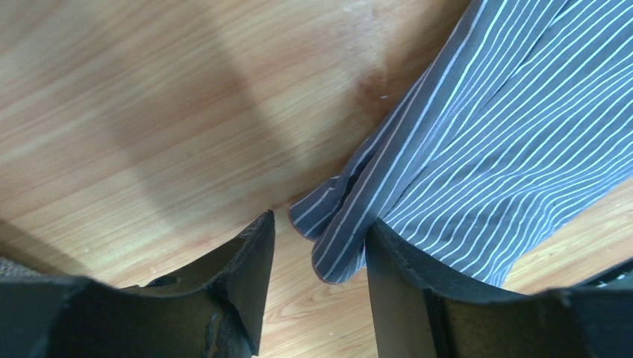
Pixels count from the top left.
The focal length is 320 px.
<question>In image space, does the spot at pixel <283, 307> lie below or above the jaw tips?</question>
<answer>below</answer>
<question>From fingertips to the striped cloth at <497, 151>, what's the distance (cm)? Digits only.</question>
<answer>9.5</answer>
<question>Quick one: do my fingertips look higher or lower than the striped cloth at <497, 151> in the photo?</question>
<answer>lower</answer>
